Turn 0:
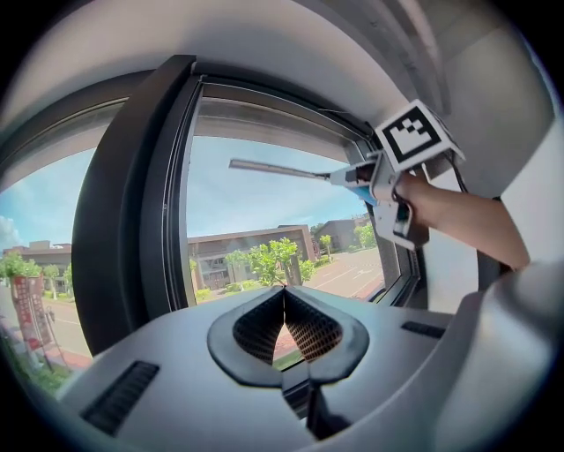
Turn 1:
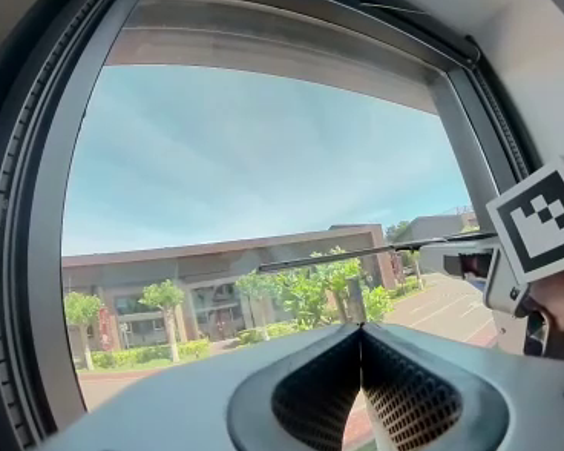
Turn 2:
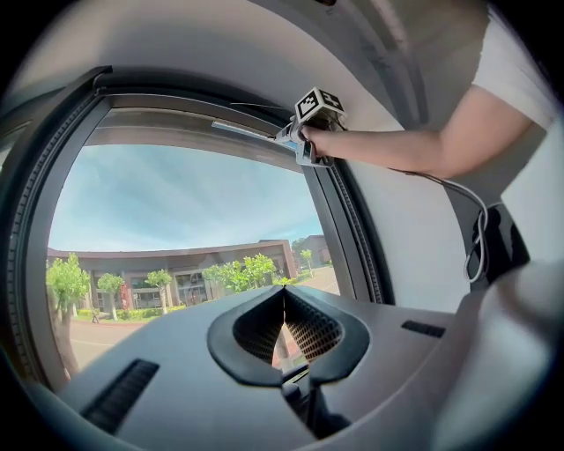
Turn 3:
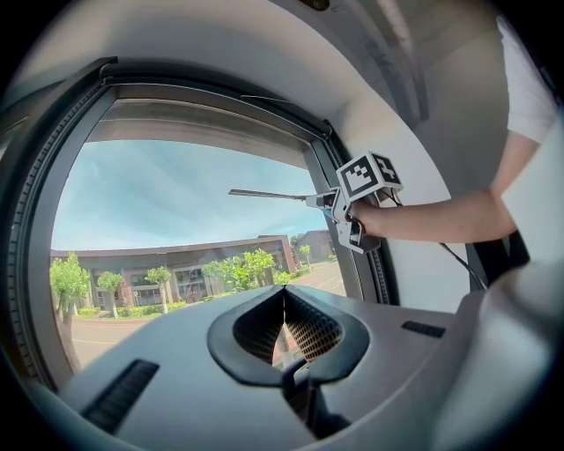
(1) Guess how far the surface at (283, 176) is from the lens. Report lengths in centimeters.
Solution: Around 50.8 centimetres.
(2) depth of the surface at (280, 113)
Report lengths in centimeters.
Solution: Around 36.2 centimetres.
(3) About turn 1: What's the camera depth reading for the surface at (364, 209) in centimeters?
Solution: Around 43.5 centimetres.
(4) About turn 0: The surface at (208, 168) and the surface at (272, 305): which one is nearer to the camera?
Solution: The surface at (272, 305).
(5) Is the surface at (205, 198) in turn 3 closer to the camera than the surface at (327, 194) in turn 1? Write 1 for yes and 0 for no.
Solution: 1
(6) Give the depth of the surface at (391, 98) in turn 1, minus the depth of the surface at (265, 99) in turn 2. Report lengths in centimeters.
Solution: 12.8 centimetres.
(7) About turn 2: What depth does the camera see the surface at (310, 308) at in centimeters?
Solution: Around 7.3 centimetres.
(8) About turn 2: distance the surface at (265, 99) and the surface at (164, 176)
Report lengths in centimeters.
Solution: Around 40.3 centimetres.
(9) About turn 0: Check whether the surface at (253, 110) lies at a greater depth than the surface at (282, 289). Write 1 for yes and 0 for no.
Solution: 1
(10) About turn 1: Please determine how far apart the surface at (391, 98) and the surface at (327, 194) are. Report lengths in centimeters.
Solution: Around 31.6 centimetres.
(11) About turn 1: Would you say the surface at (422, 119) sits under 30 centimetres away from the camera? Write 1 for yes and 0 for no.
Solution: 0
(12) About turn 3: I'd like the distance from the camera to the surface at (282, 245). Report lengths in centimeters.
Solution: Around 43.8 centimetres.
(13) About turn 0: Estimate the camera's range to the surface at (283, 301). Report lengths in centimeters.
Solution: Around 9.7 centimetres.
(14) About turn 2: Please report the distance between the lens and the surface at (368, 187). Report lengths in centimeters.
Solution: Around 43.7 centimetres.
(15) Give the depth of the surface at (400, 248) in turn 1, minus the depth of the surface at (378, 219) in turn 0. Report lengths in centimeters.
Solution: 10.3 centimetres.
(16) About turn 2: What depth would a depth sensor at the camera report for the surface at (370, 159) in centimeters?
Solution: Around 22.6 centimetres.
